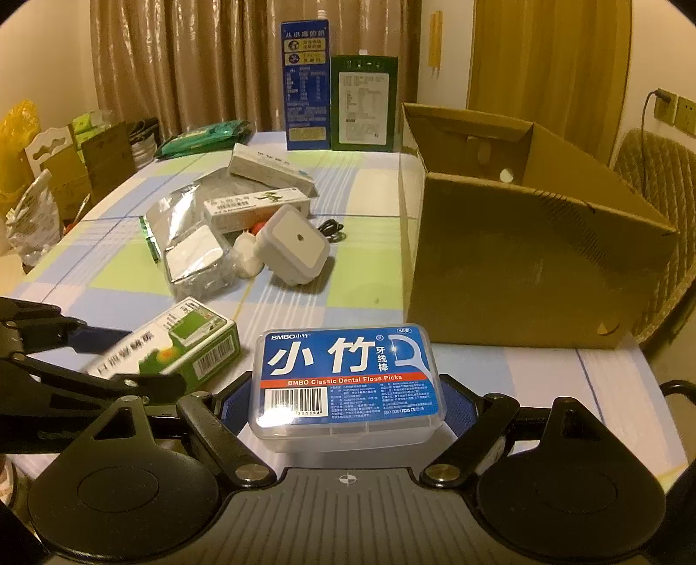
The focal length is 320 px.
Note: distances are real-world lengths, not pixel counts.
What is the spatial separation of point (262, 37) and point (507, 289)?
1593 millimetres

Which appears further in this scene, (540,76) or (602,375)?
(540,76)

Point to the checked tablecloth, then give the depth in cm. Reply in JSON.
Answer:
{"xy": [131, 278], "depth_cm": 30.3}

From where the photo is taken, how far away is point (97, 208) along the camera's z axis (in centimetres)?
45.7

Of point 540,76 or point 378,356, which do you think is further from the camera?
point 540,76

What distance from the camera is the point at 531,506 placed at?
42 millimetres

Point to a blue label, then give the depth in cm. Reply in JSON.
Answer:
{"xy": [348, 383], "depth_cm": 11.8}

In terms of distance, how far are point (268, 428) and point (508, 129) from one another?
485mm

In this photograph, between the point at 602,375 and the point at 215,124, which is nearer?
the point at 602,375

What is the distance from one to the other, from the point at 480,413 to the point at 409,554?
0.062 meters

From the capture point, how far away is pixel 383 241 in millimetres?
348

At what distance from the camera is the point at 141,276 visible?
30.7cm

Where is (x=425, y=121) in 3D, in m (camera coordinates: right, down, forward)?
(0.112, -0.254, 0.401)

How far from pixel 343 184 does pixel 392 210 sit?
108 mm

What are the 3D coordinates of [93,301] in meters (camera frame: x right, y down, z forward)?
(-0.273, 0.002, 0.274)

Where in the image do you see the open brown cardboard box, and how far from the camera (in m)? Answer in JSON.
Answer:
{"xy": [531, 261], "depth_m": 0.179}

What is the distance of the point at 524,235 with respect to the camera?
0.168 metres

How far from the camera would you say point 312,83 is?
0.505 meters

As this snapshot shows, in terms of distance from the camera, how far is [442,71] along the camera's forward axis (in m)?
0.812

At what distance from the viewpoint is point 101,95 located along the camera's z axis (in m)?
1.176
